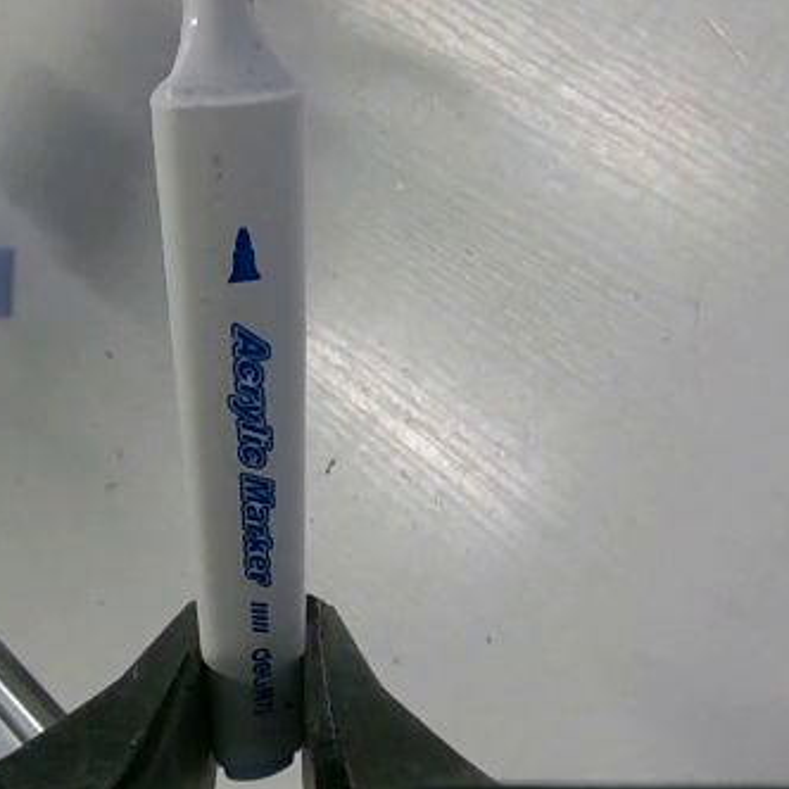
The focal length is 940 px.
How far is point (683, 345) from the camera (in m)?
0.276
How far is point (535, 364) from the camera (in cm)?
30.0
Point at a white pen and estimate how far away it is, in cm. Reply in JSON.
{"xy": [224, 105], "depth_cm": 7.5}
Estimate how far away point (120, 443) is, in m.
0.398
